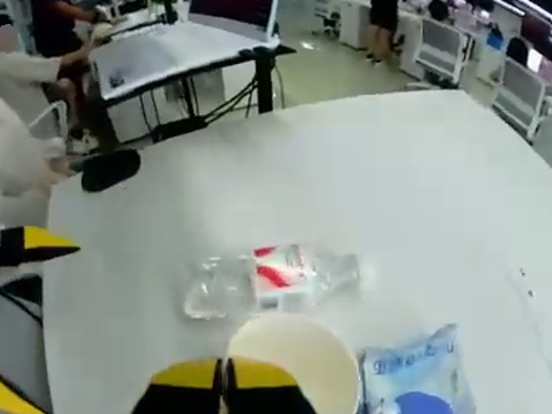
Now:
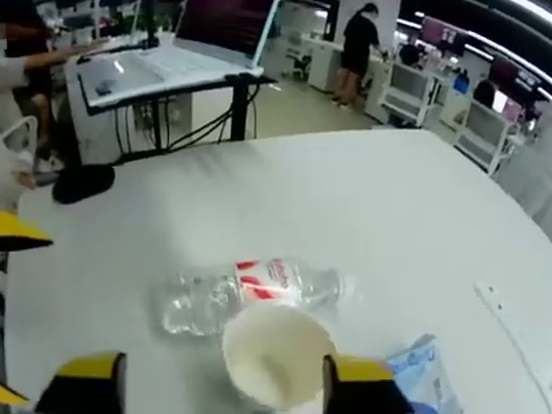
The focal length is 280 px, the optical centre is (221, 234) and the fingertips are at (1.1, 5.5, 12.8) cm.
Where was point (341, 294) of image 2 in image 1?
[361, 278]
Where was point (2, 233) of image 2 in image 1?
[30, 246]
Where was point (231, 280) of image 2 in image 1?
[250, 264]
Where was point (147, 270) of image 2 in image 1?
[173, 257]
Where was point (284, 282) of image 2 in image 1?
[301, 270]
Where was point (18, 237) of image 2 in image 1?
[46, 247]
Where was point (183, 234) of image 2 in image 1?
[208, 216]
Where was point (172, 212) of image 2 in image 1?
[197, 194]
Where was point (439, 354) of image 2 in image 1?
[458, 346]
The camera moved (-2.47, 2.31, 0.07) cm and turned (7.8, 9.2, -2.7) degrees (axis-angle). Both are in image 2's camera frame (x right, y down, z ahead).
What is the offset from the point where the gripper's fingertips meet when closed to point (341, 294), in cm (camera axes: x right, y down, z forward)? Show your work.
In image 1: (361, 278)
Lens distortion: too large to triangulate
Estimated depth ≈ 23.7 cm
Right of the camera ≈ 11.0 cm
Down from the camera ≈ 5.5 cm
From the fingertips = (right, down, depth) - fingertips = (11.0, 5.5, 23.7) - (1.1, 5.5, 12.8) = (9.9, 0.0, 10.9) cm
Would the fingertips close on that exact spot? no
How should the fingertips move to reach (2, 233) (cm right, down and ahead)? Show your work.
In image 1: (30, 246)
Lens distortion: too large to triangulate
Estimated depth ≈ 15.2 cm
Right of the camera ≈ -15.5 cm
Down from the camera ≈ 0.0 cm
From the fingertips = (right, down, depth) - fingertips = (-15.5, 0.0, 15.2) - (1.1, 5.5, 12.8) = (-16.6, -5.5, 2.4) cm
Would the fingertips close on that exact spot? no
